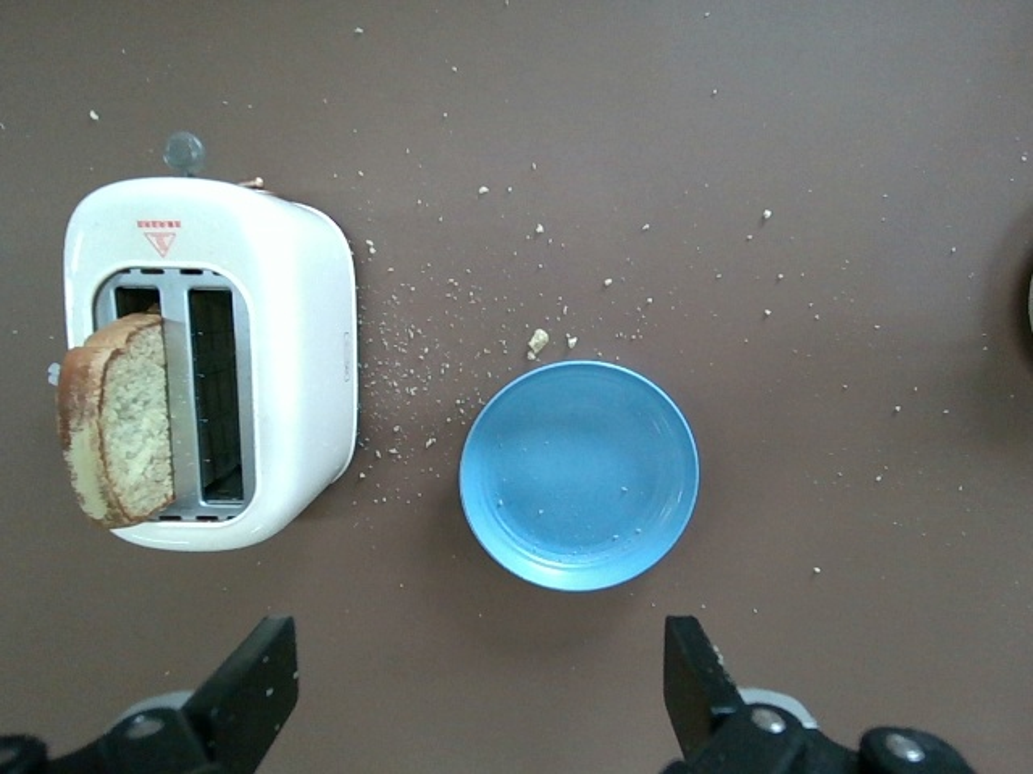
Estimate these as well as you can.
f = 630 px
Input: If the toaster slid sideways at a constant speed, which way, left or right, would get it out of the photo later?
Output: Right.
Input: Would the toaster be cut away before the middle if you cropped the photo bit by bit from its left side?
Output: Yes.
